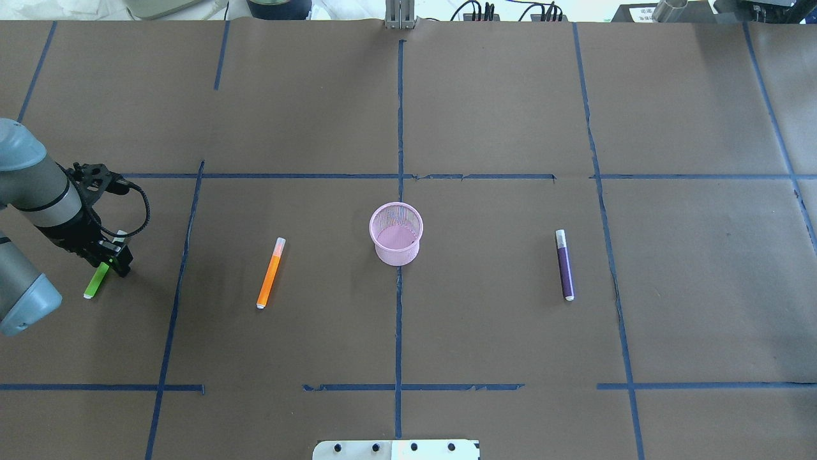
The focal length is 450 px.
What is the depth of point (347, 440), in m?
0.720
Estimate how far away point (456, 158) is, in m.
0.914
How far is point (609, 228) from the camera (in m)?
0.862
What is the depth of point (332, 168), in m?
0.901
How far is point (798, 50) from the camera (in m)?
1.025
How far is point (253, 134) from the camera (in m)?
0.931
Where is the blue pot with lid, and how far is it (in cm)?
(269, 9), 109.6 cm
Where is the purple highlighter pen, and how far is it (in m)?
(565, 271), 0.824 m
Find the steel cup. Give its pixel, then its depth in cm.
(664, 12), 108.0 cm
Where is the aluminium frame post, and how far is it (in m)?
(399, 14), 0.989 m
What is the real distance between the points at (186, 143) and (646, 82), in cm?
99.7
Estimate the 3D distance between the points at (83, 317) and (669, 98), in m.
1.241
